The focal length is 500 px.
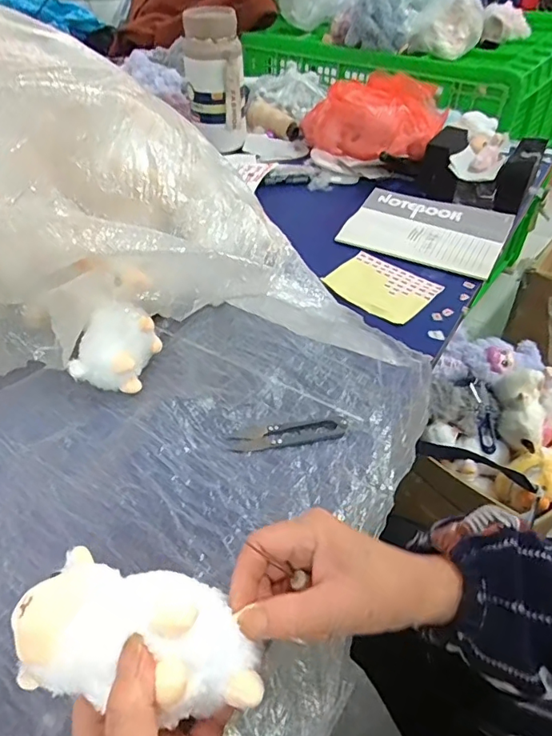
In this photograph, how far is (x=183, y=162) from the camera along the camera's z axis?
1.566 ft

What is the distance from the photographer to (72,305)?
1.434 feet

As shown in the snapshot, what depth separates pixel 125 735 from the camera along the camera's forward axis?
8.05 inches

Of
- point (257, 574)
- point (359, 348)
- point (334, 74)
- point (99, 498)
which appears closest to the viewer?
point (257, 574)

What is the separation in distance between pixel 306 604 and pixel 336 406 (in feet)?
0.72

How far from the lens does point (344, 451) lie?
0.42 meters

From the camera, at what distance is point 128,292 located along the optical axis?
463 millimetres

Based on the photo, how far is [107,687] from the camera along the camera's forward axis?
0.23 metres

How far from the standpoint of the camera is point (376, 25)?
0.91m

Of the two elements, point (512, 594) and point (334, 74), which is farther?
point (334, 74)

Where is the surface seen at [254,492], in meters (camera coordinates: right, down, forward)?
(-0.017, 0.099, 0.397)

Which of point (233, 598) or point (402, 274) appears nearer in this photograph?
point (233, 598)

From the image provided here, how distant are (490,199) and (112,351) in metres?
0.55

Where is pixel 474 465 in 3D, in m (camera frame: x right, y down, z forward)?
(0.299, 0.146, 0.750)

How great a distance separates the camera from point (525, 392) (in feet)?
2.55

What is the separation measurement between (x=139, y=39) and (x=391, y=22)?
1.953 feet

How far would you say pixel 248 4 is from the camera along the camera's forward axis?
109.0 centimetres

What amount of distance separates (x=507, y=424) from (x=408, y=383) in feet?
1.37

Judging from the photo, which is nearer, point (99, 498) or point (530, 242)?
point (99, 498)

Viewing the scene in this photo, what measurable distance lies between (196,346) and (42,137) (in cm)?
25.5

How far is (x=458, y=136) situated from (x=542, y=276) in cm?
46.7

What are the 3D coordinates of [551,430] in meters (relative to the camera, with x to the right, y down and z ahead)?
(0.426, 0.097, 0.771)

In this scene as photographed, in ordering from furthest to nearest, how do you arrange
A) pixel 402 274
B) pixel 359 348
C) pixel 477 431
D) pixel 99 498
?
pixel 477 431 > pixel 402 274 > pixel 359 348 > pixel 99 498
